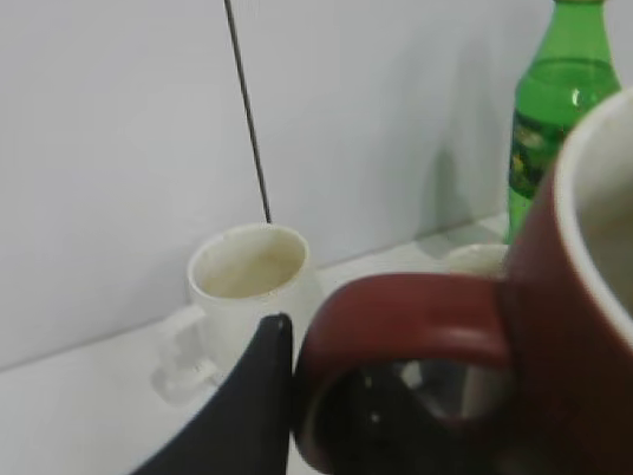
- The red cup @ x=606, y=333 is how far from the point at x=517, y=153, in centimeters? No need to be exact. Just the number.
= 34
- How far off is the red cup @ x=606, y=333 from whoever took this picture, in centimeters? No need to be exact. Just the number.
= 7
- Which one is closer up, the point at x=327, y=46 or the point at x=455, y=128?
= point at x=327, y=46
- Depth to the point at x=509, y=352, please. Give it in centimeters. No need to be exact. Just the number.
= 8
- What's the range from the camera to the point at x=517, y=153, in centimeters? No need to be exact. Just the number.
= 38
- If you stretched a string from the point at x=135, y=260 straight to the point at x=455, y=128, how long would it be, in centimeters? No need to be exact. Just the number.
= 27
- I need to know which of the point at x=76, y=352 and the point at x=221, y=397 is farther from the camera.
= point at x=76, y=352
